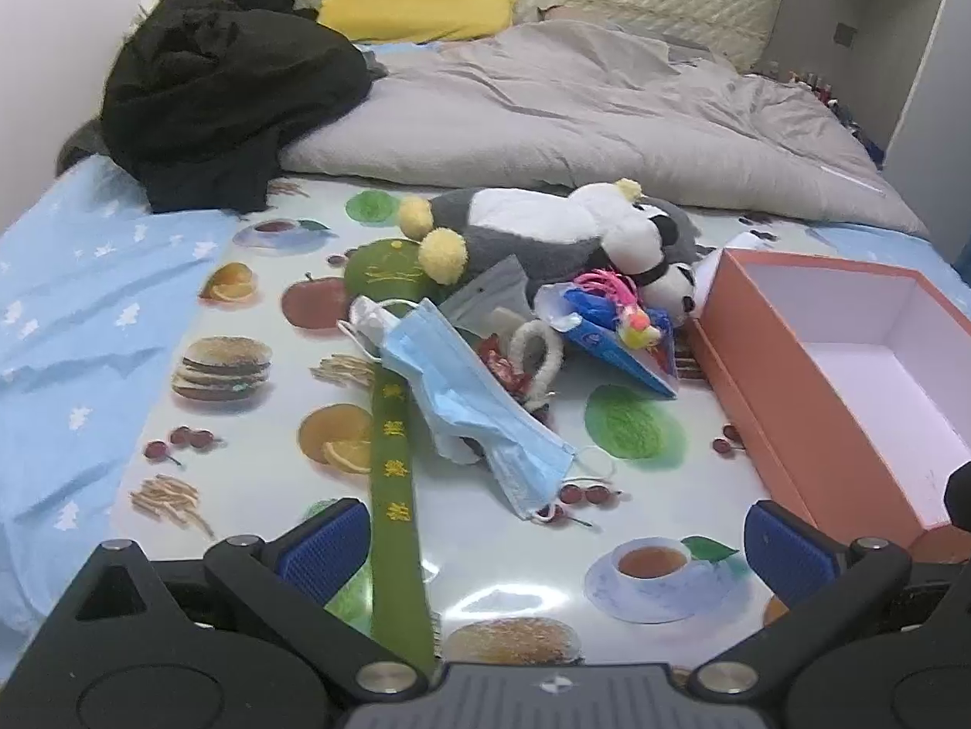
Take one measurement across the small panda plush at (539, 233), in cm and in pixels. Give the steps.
Actual span ≈ 32.6 cm
Edge pixels: (399, 209), (696, 260)
Span in the image = √((696 - 399)² + (260 - 209)²) = 301 px
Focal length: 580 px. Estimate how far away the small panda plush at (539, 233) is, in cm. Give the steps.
Depth = focal length · actual span / span in the image = 580 · 32.6 / 301 = 62.8 cm
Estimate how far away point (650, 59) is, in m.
1.23
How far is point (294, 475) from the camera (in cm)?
40.3
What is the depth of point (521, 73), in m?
1.06
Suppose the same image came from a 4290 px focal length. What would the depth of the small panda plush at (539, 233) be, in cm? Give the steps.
Depth = focal length · actual span / span in the image = 4290 · 32.6 / 301 = 464.6 cm
